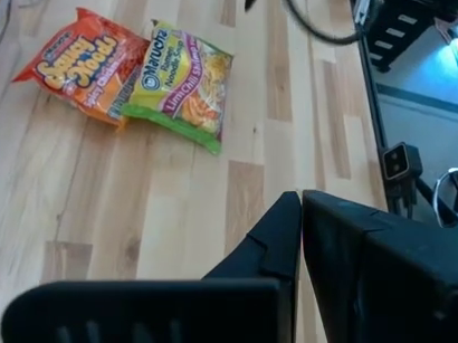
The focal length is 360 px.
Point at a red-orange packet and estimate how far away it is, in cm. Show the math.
Pixel: (85, 67)
Edges: (47, 43), (133, 83)
Size in pixels = √((133 - 47)² + (83 - 43)²) = 95 px
Actual size ≈ 9.7 cm
Depth = focal length × actual size / size in pixels = 360 × 9.7 / 95 = 36.8 cm
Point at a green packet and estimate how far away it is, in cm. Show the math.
Pixel: (177, 98)
Edges: (141, 67), (223, 103)
Size in pixels = √((223 - 141)² + (103 - 67)²) = 90 px
Actual size ≈ 10.1 cm
Depth = focal length × actual size / size in pixels = 360 × 10.1 / 90 = 40.4 cm
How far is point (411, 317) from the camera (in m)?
0.044
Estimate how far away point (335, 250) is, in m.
0.074
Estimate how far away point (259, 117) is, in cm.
49.4
